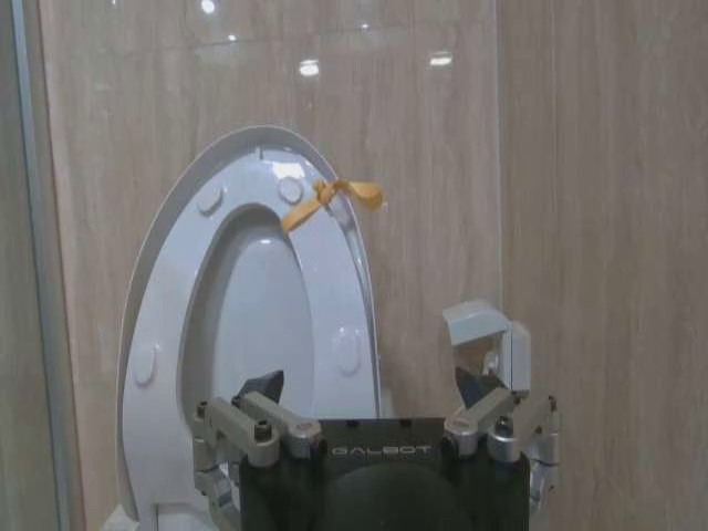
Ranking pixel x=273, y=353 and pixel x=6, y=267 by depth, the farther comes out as pixel x=6, y=267.
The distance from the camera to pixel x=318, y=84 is 84 cm.
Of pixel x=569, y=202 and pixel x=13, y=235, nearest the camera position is pixel x=569, y=202.
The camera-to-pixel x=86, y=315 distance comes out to 89 cm.
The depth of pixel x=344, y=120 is 85 cm.
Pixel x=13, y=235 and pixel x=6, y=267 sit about 6 cm from each other.
